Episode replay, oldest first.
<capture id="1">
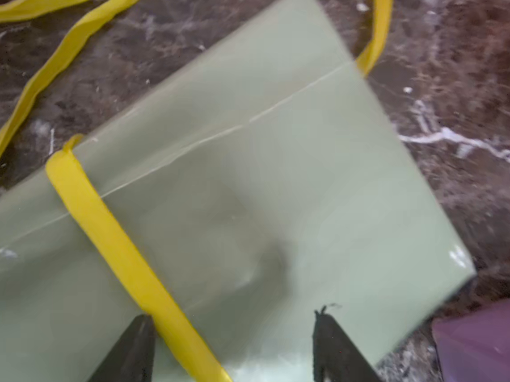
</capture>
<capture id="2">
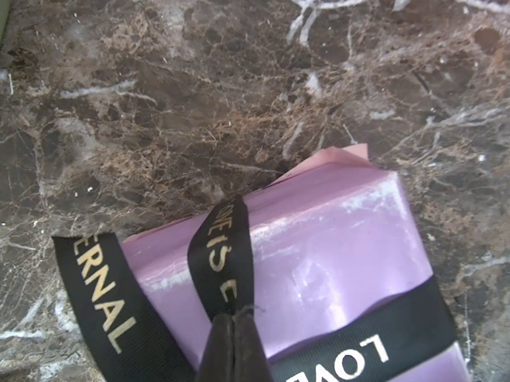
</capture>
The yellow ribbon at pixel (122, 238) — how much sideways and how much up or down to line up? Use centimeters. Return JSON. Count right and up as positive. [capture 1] {"right_cm": -3.4, "up_cm": 2.6}
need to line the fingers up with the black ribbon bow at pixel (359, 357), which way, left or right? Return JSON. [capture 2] {"value": "right"}
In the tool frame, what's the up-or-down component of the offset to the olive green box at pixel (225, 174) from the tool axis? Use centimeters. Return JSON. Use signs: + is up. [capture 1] {"up_cm": 3.7}
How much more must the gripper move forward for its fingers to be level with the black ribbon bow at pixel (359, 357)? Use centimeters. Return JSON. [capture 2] {"value_cm": 0.6}
